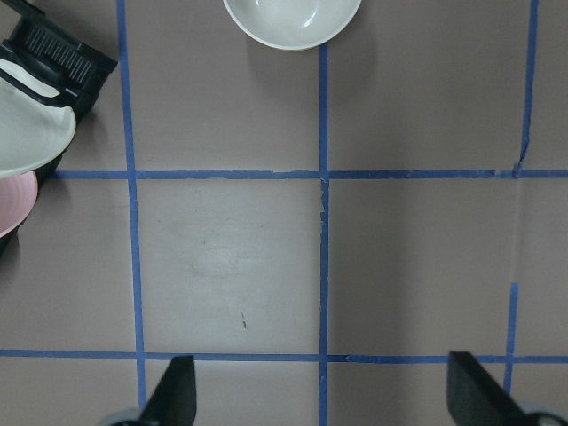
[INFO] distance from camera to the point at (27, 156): 0.424 metres
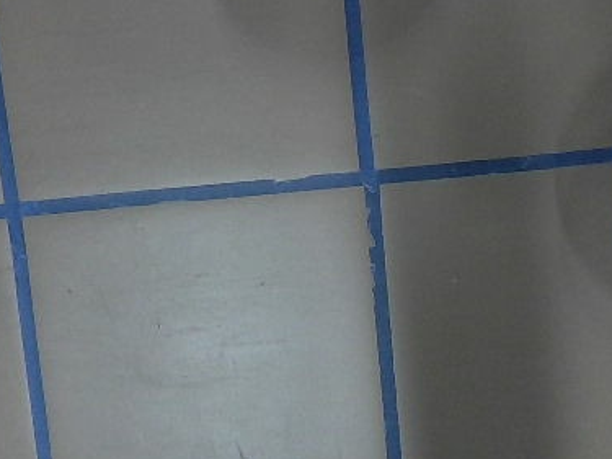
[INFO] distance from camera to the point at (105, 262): 0.519 metres
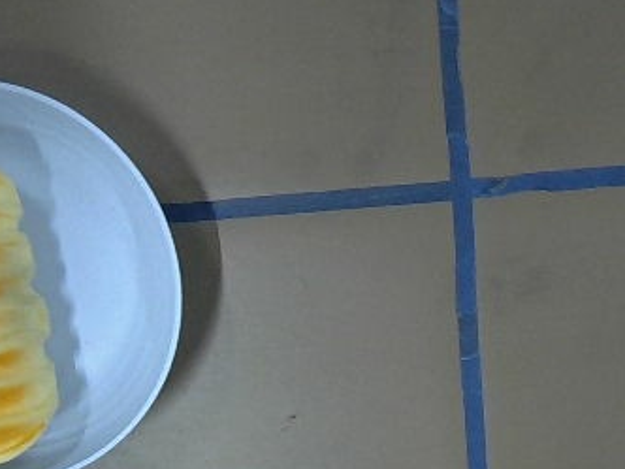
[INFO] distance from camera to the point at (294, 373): 0.449 metres
